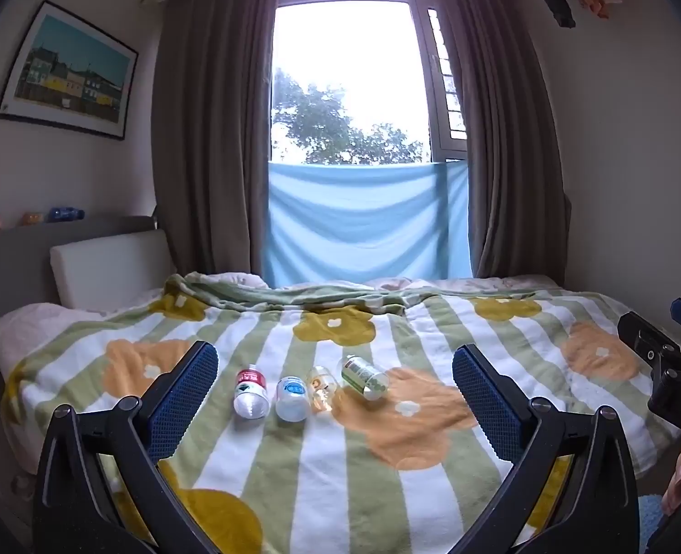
Q1. The blue cloth at (363, 222) is how far from the camera?
A1. 132.2cm from the camera.

Q2. What distance is the white headboard cushion at (108, 268) from the camera at?
A2. Depth: 72.7cm.

Q3. The blue cloth at (363, 222) is how far from the white headboard cushion at (108, 268)?
A3. approx 112.1cm

Q4. How far away from the viewer does the point at (506, 188) sit?
A4. Somewhere near 109.3cm.

Q5. What is the depth value of the point at (570, 196)?
A5. Roughly 99.2cm from the viewpoint.

Q6. Judge whether the point at (432, 116) lies more than 160cm away from the camera. Return a boolean.
A6. False

Q7. What's the distance between the point at (570, 196) and the point at (514, 72)?
A7. Just about 65.8cm.

Q8. What's the length of the vector from the point at (437, 245) to the point at (393, 219)?
A8. Approximately 27.5cm.

